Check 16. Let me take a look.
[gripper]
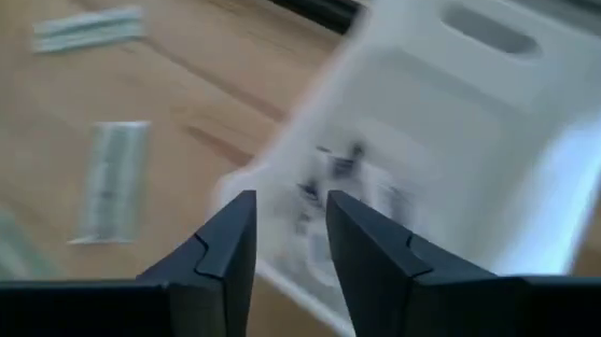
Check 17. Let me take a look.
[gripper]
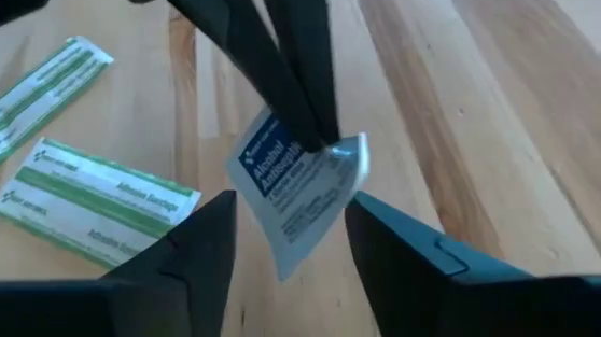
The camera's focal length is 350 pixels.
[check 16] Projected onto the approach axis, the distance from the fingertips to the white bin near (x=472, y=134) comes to 13.2 cm.
